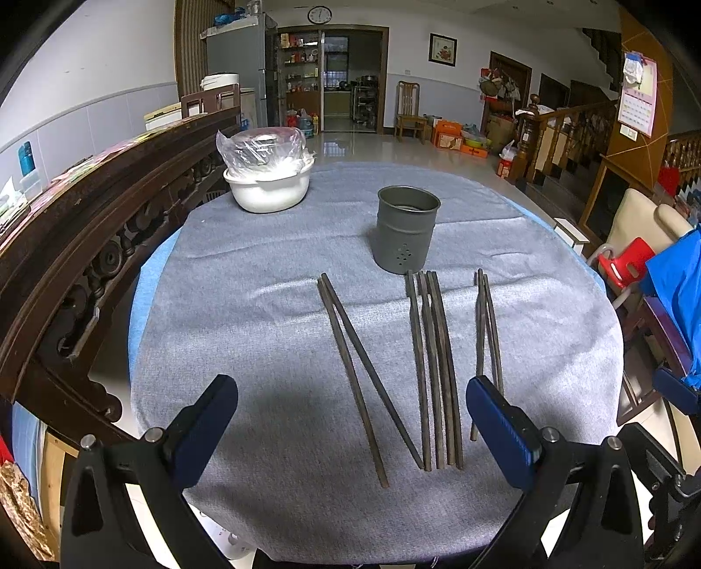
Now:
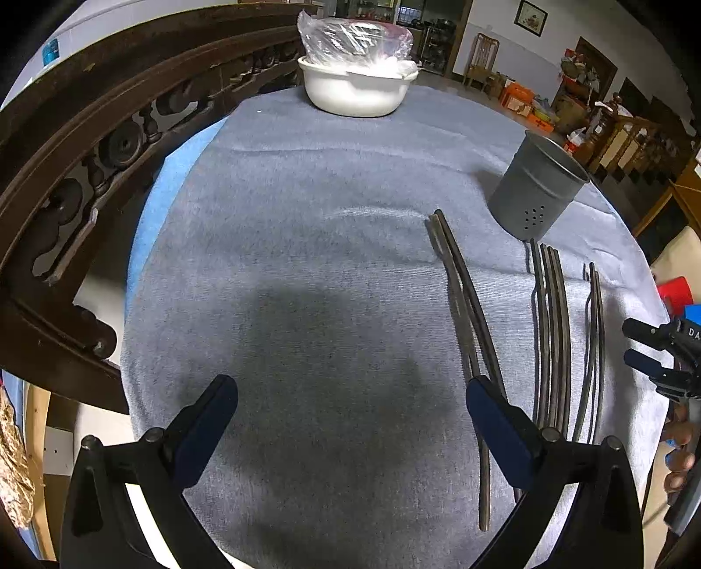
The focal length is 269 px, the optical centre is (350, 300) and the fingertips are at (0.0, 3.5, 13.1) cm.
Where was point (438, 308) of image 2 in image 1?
[325, 339]
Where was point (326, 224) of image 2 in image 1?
[250, 302]
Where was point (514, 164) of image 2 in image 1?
[378, 221]
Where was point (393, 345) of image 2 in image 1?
[295, 368]
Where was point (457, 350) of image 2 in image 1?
[341, 363]
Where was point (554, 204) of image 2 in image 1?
[417, 238]
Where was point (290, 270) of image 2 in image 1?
[229, 334]
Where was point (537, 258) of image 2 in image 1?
[411, 284]
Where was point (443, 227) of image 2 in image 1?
[326, 285]
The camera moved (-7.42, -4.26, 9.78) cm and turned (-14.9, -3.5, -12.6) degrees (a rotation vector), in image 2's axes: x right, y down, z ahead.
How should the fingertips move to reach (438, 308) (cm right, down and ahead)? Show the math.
Match in image 1: (325, 339)
Lens distortion: small
Without the rotation = (325, 339) rotated by (14.9, 3.5, 12.6) degrees = (341, 265)
Shift in x = 341 - 438 = -97 px
Pixels from centre = 341 - 350 = -9 px
Depth = (focal length · move right - pixels from centre · move ahead) / shift = (269 · (-7.42) - (-9) · 9.78) / (-97) = (-1995.98 - (-88.02)) / (-97) = -1907.96 / (-97) = 19.7 cm
Right of the camera ≈ 6.7 cm
Down from the camera ≈ 0.7 cm
Offset = (right, down, depth) - fingertips = (6.7, 0.7, 19.7) - (0.0, 3.5, 13.1) = (6.7, -2.8, 6.6) cm
Between the fingers? no
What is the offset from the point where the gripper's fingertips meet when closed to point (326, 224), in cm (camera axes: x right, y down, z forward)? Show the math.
Match in image 1: (250, 302)
Lens distortion: too large to triangulate
Estimated depth ≈ 21.4 cm
Right of the camera ≈ -2.0 cm
Down from the camera ≈ -6.2 cm
Offset = (right, down, depth) - fingertips = (-2.0, -6.2, 21.4) - (0.0, 3.5, 13.1) = (-2.0, -9.7, 8.3) cm
Between the fingers? no
